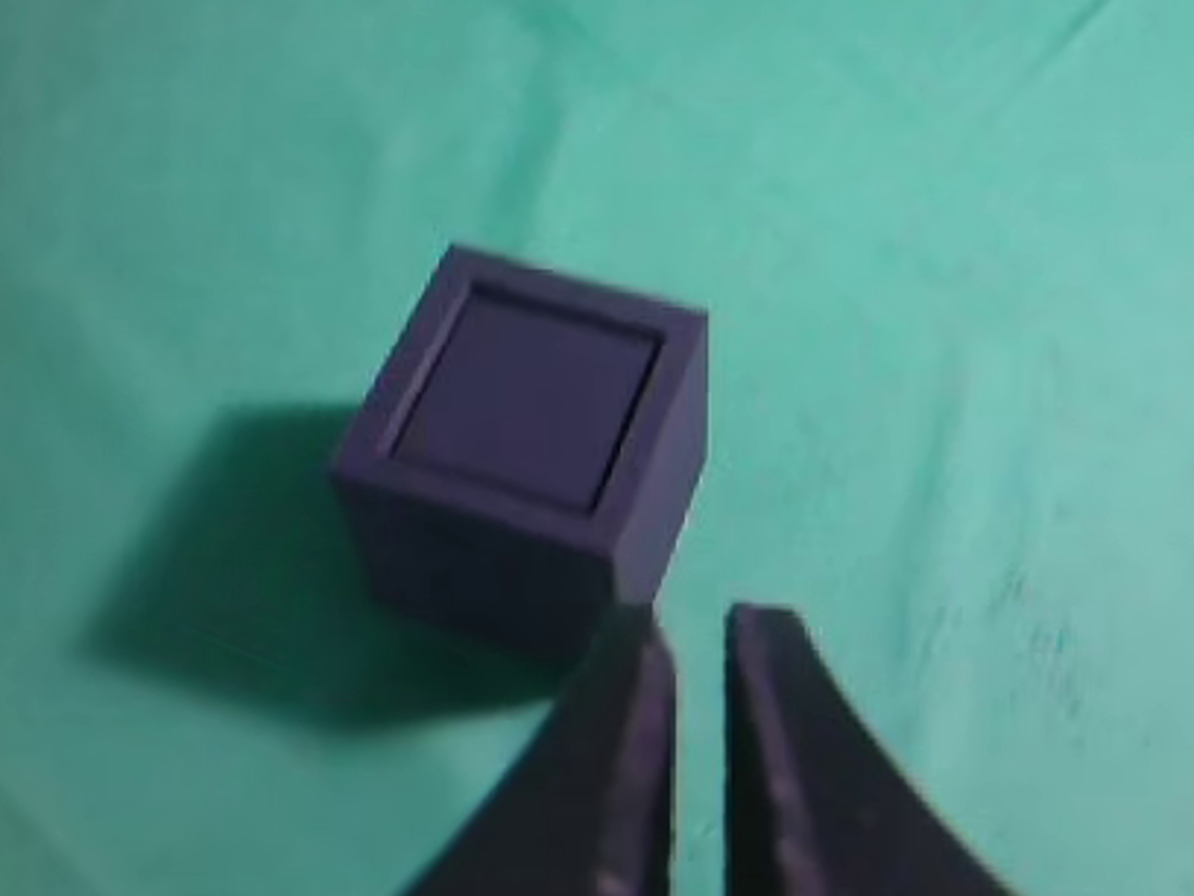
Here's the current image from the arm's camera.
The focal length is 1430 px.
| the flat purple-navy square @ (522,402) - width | 56 mm |
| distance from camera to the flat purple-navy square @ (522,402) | 384 mm |
